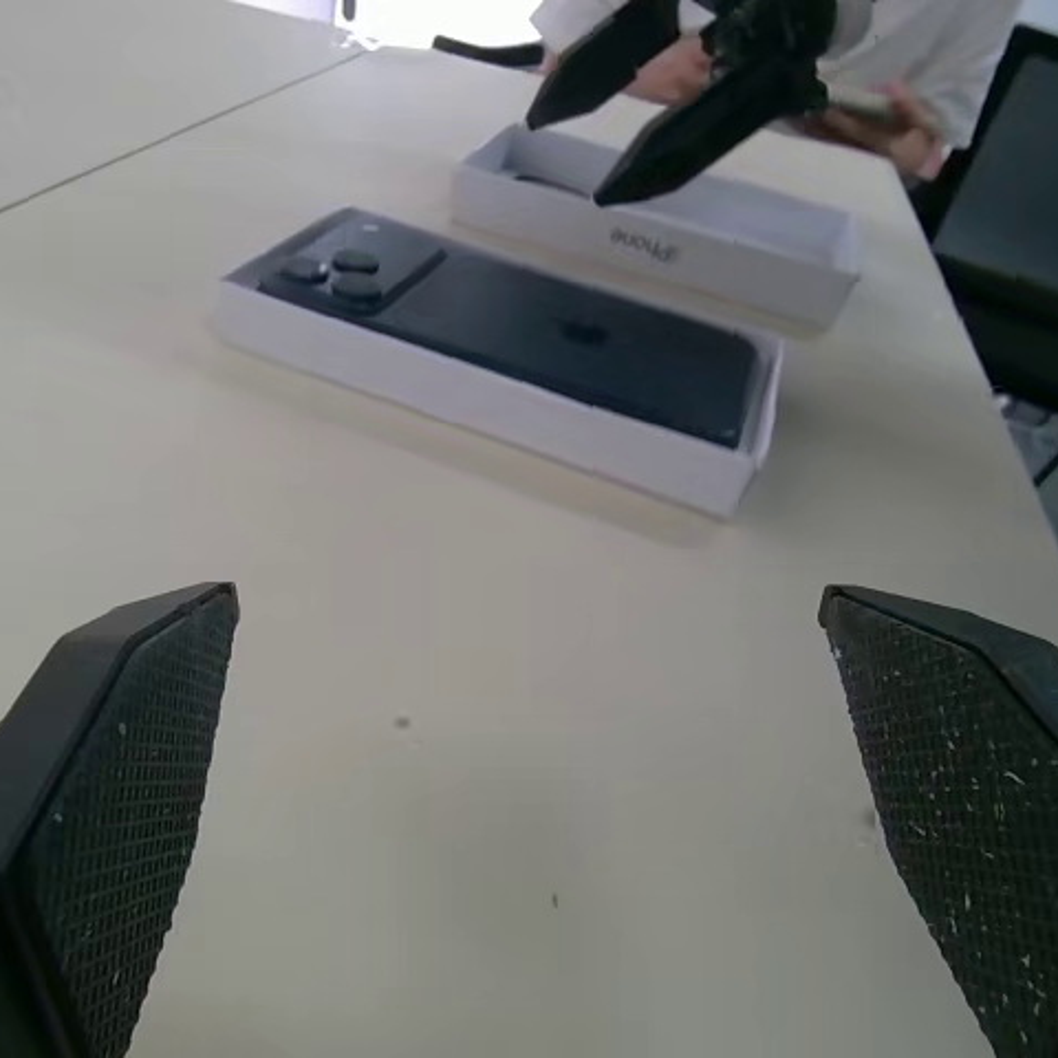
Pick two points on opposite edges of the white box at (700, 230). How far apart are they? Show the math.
Actual span ≈ 18.2 cm
Opposite edges: (463, 162), (859, 277)
Span in pixels = √((859 − 463)² + (277 − 162)²) = 412 px
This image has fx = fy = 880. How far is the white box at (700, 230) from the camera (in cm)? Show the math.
Distance from the camera = focal length × actual span / span in pixels = 880 × 18.2 / 412 = 38.9 cm
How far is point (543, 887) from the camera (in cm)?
14.8
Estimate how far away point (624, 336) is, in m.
0.279
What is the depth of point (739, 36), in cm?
28.6
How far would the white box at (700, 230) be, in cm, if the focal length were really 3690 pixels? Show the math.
Distance from the camera = focal length × actual span / span in pixels = 3690 × 18.2 / 412 = 163.0 cm
